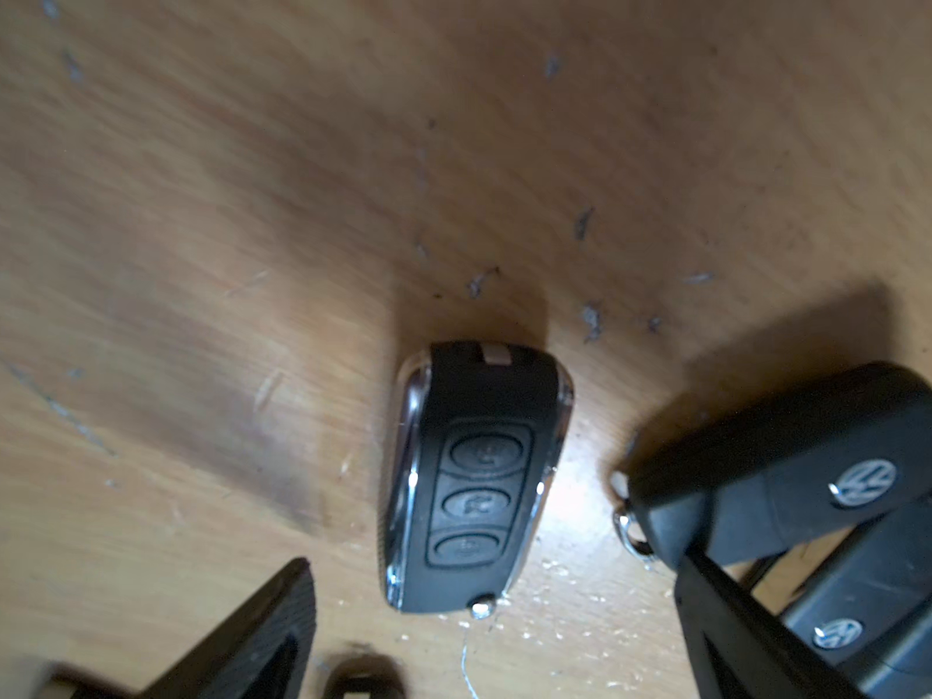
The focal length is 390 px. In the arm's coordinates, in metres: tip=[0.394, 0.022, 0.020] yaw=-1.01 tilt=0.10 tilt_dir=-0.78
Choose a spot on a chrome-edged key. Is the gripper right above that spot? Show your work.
Chrome-edged key: at (475, 477)
Where the gripper would land: (490, 575)
Error right in the picture ~ -0.004 m
Error up in the picture ~ 0.035 m
Picture right, in the arm's axes = (cos(yaw), sin(yaw)) = (cos(-1.01), sin(-1.01)) = (0.532, -0.847)
Picture up, in the arm's axes = (-sin(yaw), cos(yaw)) = (0.847, 0.532)
Move = error right * picture right + error up * picture up = -0.004 * (0.532, -0.847) + 0.035 * (0.847, 0.532) = (0.028, 0.022) m
New position = tip + move = (0.394, 0.022) + (0.028, 0.022) = (0.422, 0.044) m
Distance to move = sqrt(0.028**2 + 0.022**2) = 0.036 m
Lined up (within 0.02 m)? 0.036 >= 0.02, so no
